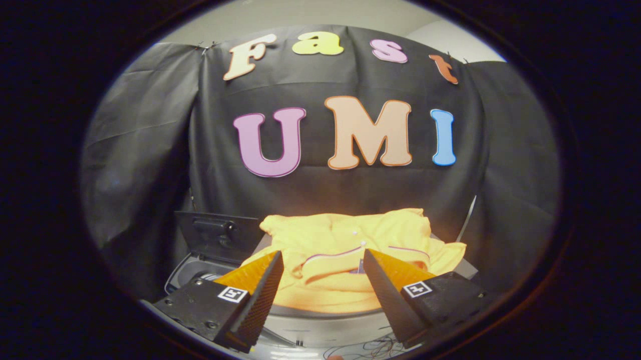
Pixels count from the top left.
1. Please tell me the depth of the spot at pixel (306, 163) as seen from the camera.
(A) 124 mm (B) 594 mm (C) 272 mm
B
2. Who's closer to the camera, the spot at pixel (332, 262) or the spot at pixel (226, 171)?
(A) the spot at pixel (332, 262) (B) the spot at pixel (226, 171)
A
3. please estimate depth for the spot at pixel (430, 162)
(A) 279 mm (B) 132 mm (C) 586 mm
C
